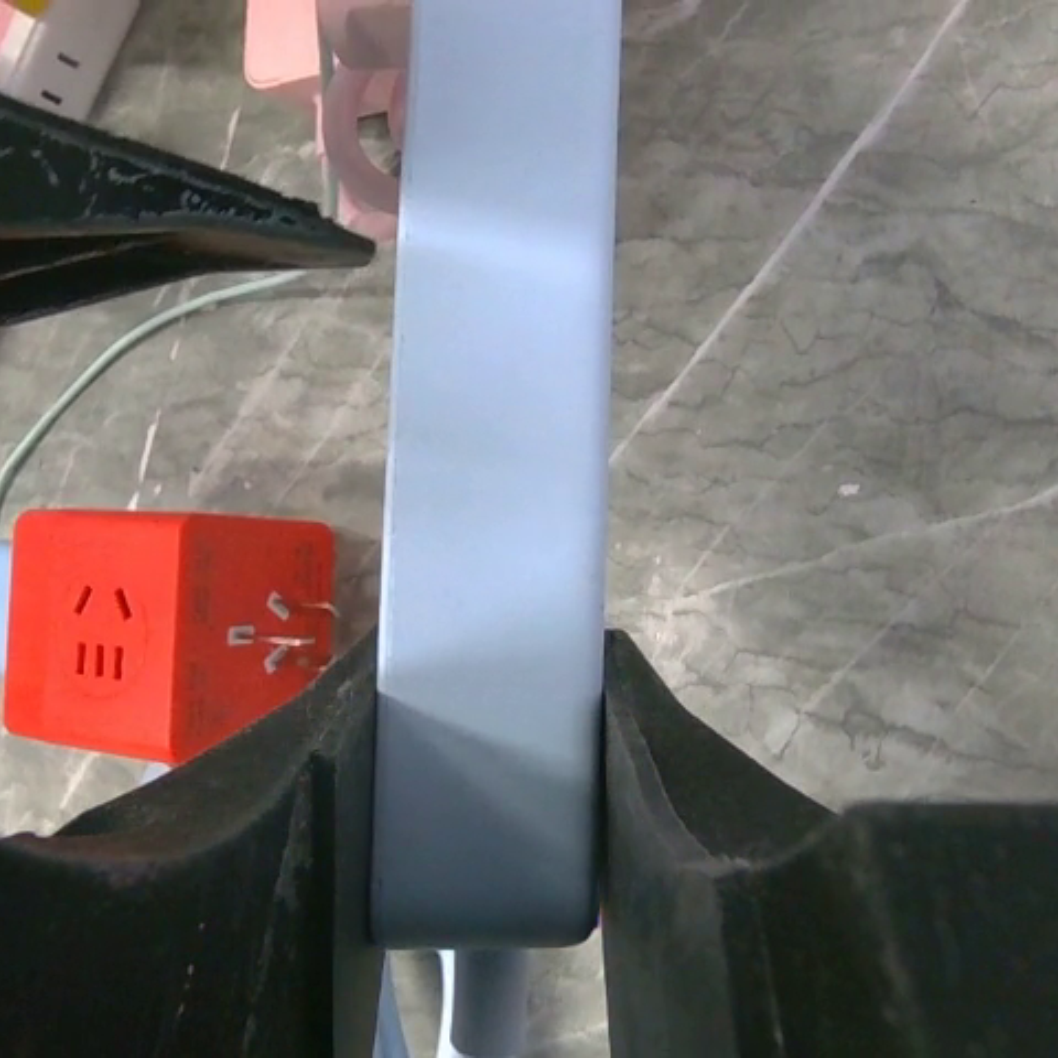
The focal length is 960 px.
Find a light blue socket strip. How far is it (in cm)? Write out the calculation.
Location: (490, 611)
Edge pixels: (388, 470), (604, 476)
Apparent size = √((604 − 388)² + (476 − 470)²) = 216 px
Real size ≈ 2.6 cm
Distance = focal length × real size / apparent size = 960 × 2.6 / 216 = 11.6 cm
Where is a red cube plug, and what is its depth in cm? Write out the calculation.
Location: (166, 605)
Edge pixels: (10, 628), (331, 646)
Apparent size = √((331 − 10)² + (646 − 628)²) = 322 px
Real size ≈ 8.1 cm
Distance = focal length × real size / apparent size = 960 × 8.1 / 322 = 24.1 cm
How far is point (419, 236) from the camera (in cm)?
11.6
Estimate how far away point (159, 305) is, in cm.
30.8
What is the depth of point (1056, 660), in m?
0.199
